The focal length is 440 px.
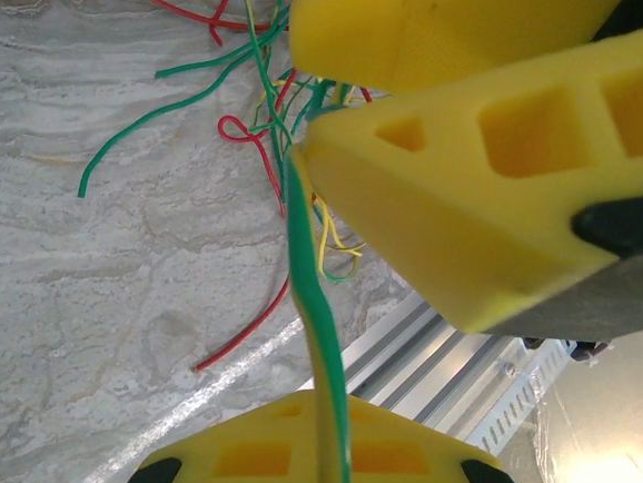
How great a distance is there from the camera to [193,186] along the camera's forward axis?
0.248 meters

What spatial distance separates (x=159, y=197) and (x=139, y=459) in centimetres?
13.8

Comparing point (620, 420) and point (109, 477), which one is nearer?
point (109, 477)

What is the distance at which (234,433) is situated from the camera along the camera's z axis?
0.071 m

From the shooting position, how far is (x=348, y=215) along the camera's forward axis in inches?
2.59

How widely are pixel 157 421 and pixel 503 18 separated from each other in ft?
0.769

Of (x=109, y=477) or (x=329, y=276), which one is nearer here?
(x=109, y=477)

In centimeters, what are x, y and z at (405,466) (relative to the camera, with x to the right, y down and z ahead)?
(1.3, 3.5, 6.7)

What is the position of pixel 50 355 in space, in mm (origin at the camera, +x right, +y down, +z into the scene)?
(-130, 55, 204)

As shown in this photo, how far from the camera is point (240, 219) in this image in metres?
0.262

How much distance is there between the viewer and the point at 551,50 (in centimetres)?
8.4

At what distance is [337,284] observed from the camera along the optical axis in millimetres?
297

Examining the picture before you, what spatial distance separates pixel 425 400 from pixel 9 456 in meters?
0.264

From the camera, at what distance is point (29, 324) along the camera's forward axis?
20.1cm

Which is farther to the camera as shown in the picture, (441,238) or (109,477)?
(109,477)

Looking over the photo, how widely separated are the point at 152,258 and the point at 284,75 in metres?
0.145

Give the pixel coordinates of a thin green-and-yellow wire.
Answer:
(315, 295)

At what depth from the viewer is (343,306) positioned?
0.976 feet
